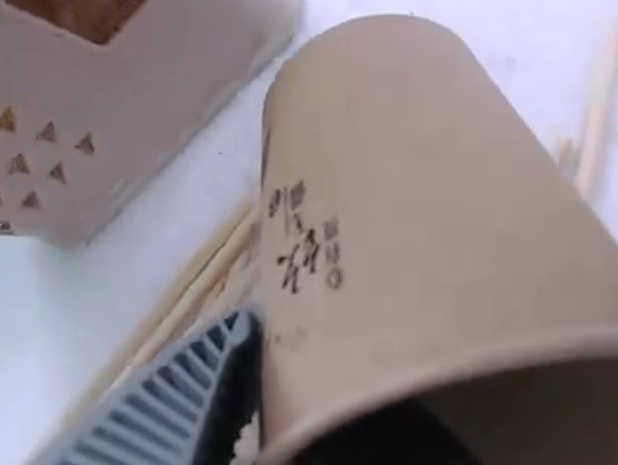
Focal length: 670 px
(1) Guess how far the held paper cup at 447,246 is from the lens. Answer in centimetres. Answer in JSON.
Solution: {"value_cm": 9.8}
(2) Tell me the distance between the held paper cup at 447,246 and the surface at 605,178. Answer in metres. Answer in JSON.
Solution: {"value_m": 0.107}
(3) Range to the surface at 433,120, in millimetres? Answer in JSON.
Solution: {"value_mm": 120}
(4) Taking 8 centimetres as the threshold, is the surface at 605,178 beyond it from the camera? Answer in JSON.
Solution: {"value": true}
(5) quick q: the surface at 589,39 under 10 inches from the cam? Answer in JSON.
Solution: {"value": true}
